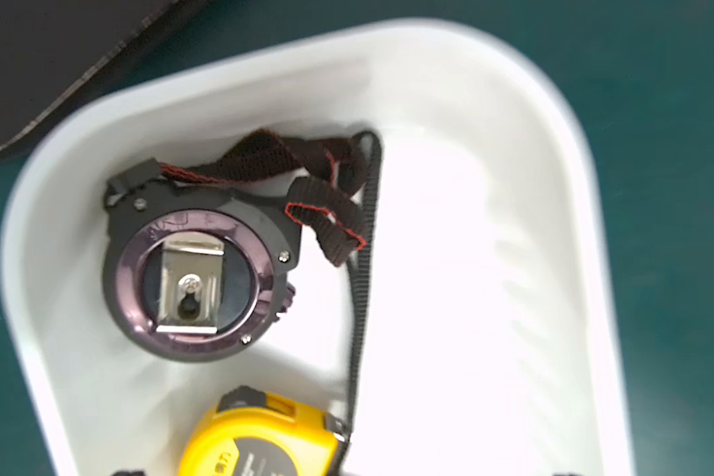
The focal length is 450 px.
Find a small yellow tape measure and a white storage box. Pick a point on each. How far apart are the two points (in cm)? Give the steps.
Small yellow tape measure: at (259, 451), depth ≈ 16.9 cm
White storage box: at (491, 379), depth ≈ 18.9 cm
Offset across the image ≈ 9.6 cm
Depth offset = 18.9 - 16.9 = 2.0 cm
Straight-line distance = √(offset across the image² + depth offset²) = √(9.6² + 2.0²) = 9.8 cm
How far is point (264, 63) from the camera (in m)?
0.116
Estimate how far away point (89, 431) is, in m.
0.143
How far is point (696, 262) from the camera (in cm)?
18.0
